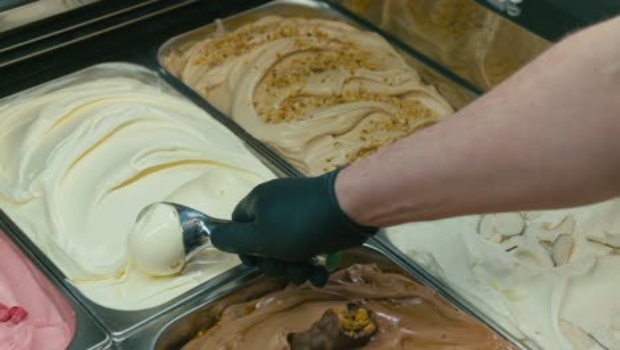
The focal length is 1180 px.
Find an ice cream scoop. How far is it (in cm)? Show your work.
Pixel: (178, 239)
Edges: (130, 233), (337, 255)
Apparent span = √((337 − 130)² + (255 − 233)²) = 208 px
Actual span ≈ 18.6 cm
Distance from the camera = focal length × actual span ÷ apparent span = 1180 × 18.6 ÷ 208 = 105.5 cm
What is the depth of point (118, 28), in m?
1.30
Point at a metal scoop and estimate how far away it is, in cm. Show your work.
Pixel: (192, 239)
Edges: (134, 244), (338, 255)
Apparent span = √((338 − 134)² + (255 − 244)²) = 204 px
Actual span ≈ 18.5 cm
Distance from the camera = focal length × actual span ÷ apparent span = 1180 × 18.5 ÷ 204 = 107.0 cm
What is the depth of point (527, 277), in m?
1.16
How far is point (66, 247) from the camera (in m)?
1.09
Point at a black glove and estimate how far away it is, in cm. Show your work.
Pixel: (290, 227)
Edges: (211, 237), (375, 228)
Apparent span = √((375 − 211)² + (237 − 228)²) = 164 px
Actual span ≈ 14.0 cm
Distance from the camera = focal length × actual span ÷ apparent span = 1180 × 14.0 ÷ 164 = 100.7 cm
